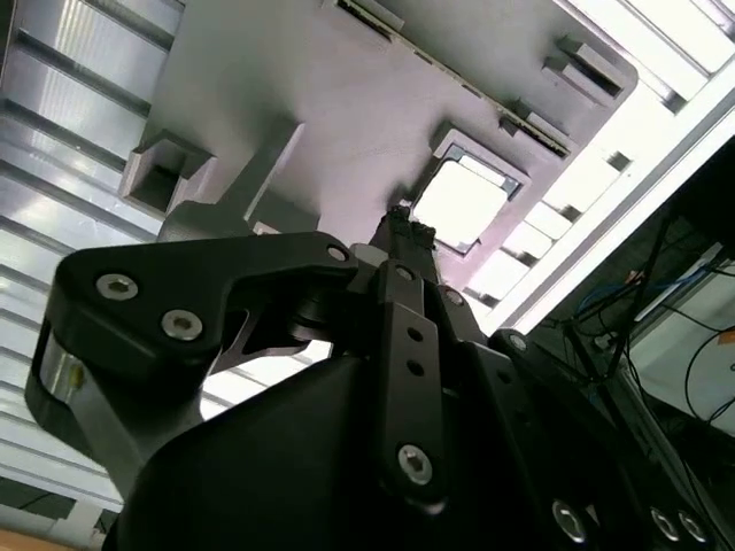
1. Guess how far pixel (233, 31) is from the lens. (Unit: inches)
Around 9.0 inches.
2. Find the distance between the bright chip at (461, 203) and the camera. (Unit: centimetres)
26.0 centimetres from the camera.
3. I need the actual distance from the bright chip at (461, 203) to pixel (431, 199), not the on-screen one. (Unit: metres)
0.017 metres
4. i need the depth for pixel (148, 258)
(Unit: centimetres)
The depth is 8.3 centimetres.
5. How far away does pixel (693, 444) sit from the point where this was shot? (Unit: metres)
1.548 metres, roughly.
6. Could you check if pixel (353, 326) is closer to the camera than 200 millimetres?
Yes
